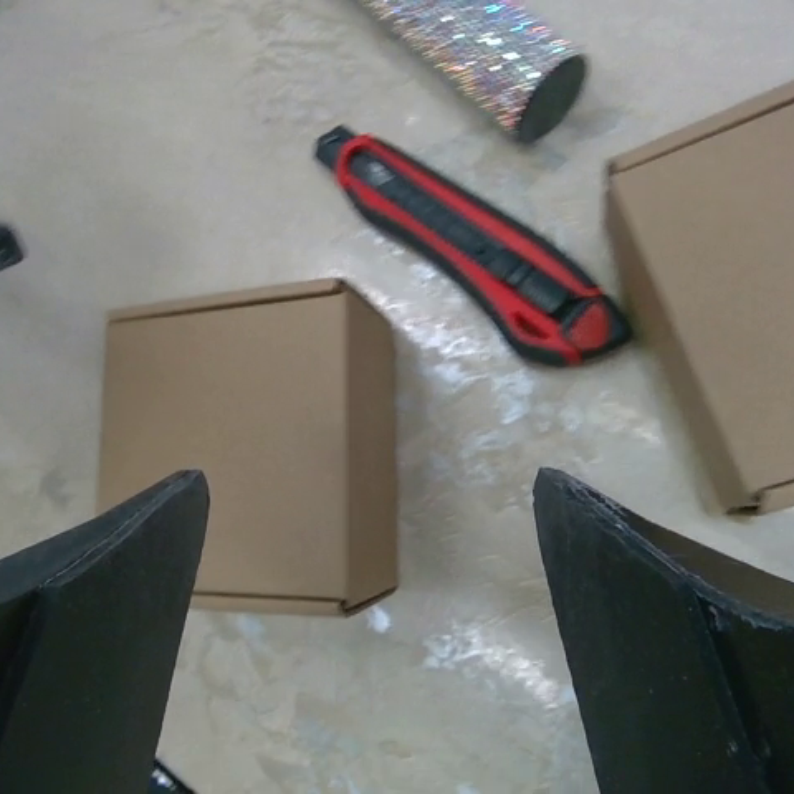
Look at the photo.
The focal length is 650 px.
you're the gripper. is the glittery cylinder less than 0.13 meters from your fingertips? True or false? false
